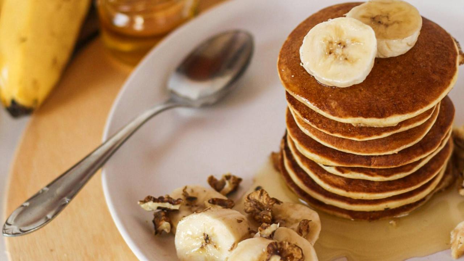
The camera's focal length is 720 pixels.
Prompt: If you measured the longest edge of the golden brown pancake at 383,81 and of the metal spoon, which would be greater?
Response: The metal spoon

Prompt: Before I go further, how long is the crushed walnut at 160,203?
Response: 1.7 cm

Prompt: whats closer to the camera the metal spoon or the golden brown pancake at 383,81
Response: The golden brown pancake

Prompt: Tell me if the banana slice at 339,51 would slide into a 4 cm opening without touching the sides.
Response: Yes

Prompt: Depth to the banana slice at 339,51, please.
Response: 26.7 cm

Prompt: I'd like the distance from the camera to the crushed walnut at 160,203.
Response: 29.0 cm

